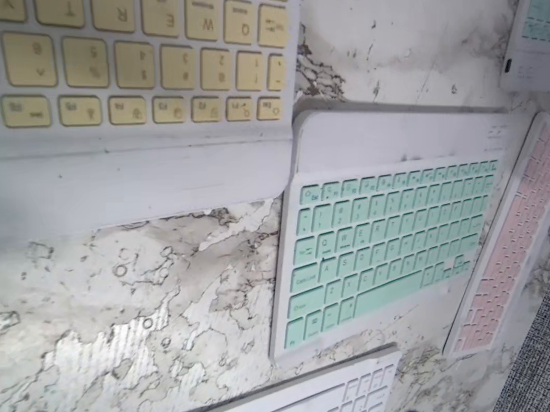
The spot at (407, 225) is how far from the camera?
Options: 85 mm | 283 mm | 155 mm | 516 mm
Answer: 283 mm
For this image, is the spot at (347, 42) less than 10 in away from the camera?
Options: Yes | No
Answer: Yes
